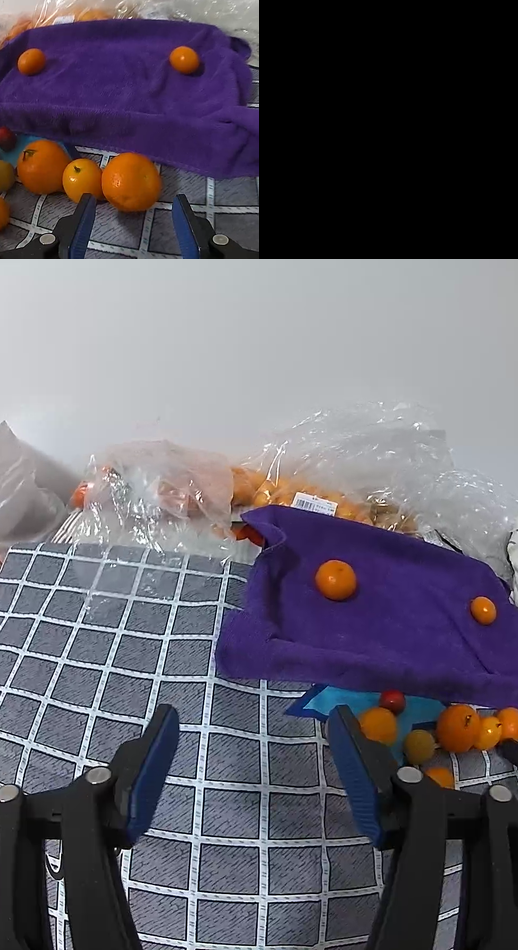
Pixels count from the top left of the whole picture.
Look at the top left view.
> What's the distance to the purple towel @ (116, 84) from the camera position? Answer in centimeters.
Approx. 23.3 centimeters.
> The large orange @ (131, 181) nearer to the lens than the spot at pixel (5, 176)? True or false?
True.
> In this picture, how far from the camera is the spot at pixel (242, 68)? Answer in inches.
Approx. 7.5 inches.
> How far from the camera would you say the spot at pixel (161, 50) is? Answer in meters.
Approx. 0.273 meters.
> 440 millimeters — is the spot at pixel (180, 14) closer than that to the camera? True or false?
True.
